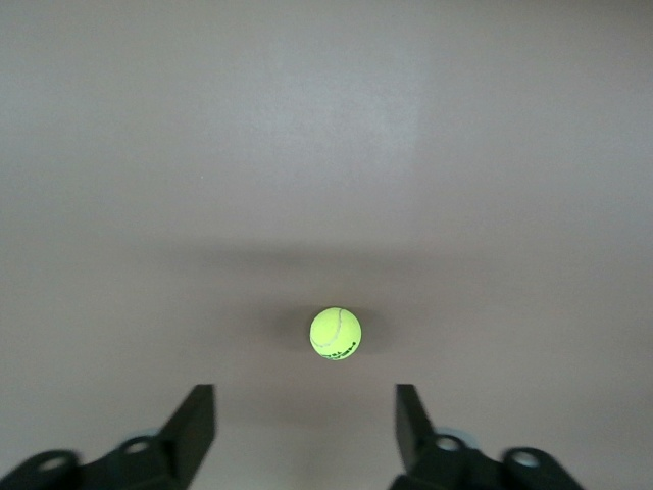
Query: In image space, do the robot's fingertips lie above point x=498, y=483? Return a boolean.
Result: True.
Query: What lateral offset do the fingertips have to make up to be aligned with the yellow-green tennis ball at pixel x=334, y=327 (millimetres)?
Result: Right: 16 millimetres.
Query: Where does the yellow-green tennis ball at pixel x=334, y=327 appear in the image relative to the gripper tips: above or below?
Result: Above.
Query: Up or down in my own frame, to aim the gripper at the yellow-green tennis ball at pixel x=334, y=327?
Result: Down.
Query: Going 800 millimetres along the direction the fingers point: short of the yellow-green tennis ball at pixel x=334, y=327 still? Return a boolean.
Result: False
